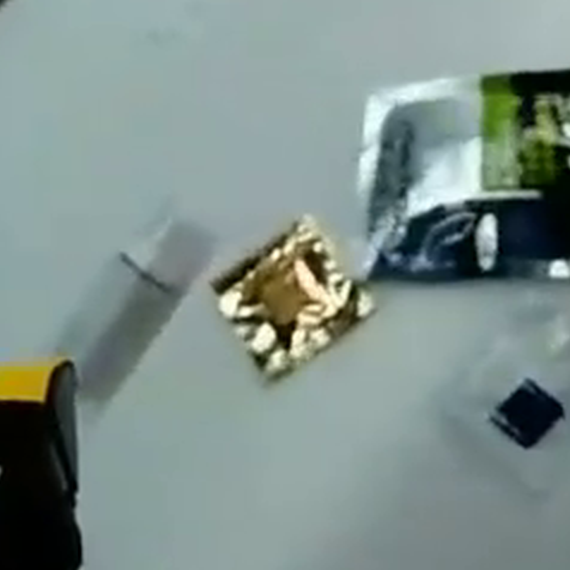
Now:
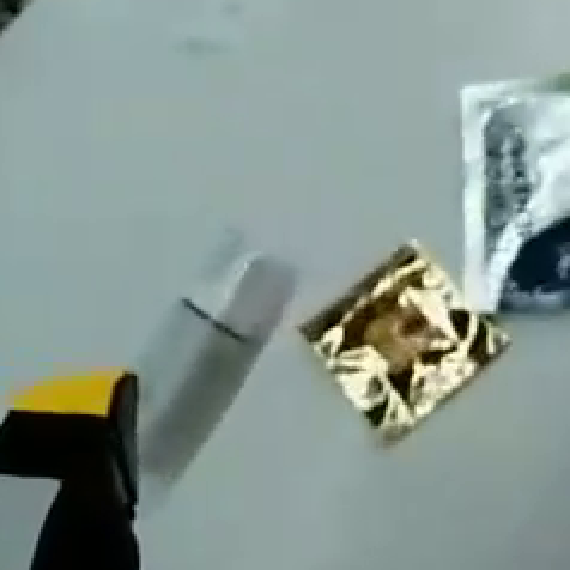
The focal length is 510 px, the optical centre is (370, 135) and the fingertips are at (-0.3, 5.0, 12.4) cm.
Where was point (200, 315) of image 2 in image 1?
[131, 266]
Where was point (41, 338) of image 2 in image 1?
[4, 289]
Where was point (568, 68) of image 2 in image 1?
[472, 72]
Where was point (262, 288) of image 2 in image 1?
[182, 247]
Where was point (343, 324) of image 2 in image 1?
[245, 282]
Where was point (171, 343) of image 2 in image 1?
[105, 288]
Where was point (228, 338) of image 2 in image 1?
[153, 287]
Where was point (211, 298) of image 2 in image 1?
[142, 252]
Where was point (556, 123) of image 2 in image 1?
[445, 122]
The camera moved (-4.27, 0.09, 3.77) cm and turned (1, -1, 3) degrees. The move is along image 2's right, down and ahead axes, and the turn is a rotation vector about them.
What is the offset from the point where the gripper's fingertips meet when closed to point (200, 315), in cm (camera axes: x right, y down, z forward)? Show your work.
Match in image 1: (131, 266)
Lens distortion: too large to triangulate
Depth ≈ 19.9 cm
Right of the camera ≈ -7.2 cm
Down from the camera ≈ 7.7 cm
Offset = (right, down, depth) − fingertips = (-7.2, 7.7, 19.9) − (-0.3, 5.0, 12.4) = (-6.9, 2.7, 7.5) cm
Would the fingertips close on that exact spot? no
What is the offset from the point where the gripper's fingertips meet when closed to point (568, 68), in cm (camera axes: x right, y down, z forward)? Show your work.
Match in image 1: (472, 72)
Lens distortion: too large to triangulate
Depth ≈ 24.8 cm
Right of the camera ≈ 10.3 cm
Down from the camera ≈ -3.5 cm
Offset = (right, down, depth) − fingertips = (10.3, -3.5, 24.8) − (-0.3, 5.0, 12.4) = (10.6, -8.5, 12.4) cm
Would the fingertips close on that exact spot? no
